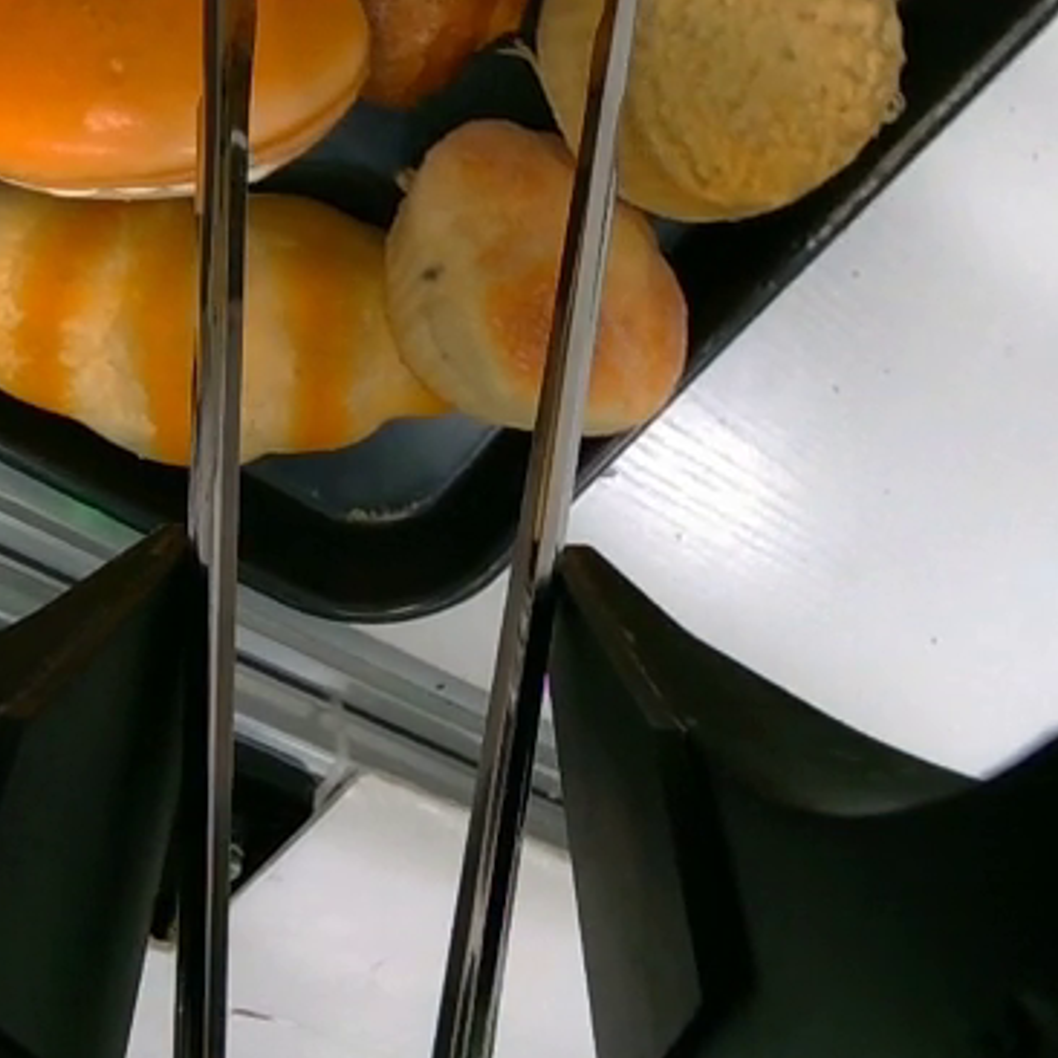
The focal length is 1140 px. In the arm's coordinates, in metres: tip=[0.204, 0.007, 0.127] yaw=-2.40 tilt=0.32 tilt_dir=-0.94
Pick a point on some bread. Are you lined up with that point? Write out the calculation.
Bread: at (478, 238)
Spot straight below the gripper: (372, 255)
Offset right in the picture: about 0.019 m
Offset up in the picture: about 0.014 m
Picture right, in the arm's axes = (cos(yaw), sin(yaw)) = (cos(-2.40), sin(-2.40)) = (-0.737, -0.675)
Picture up, in the arm's axes = (-sin(yaw), cos(yaw)) = (0.675, -0.737)
Move = offset right * picture right + offset up * picture up = 0.019 * (-0.737, -0.675) + 0.014 * (0.675, -0.737) = (-0.005, -0.023) m
New position = tip + move = (0.204, 0.007) + (-0.005, -0.023) = (0.199, -0.016) m
Distance to move = sqrt((-0.005)^2 + (-0.023)^2) = 0.024 m
Lined up (within 0.02 m)? 0.024 >= 0.02, so no
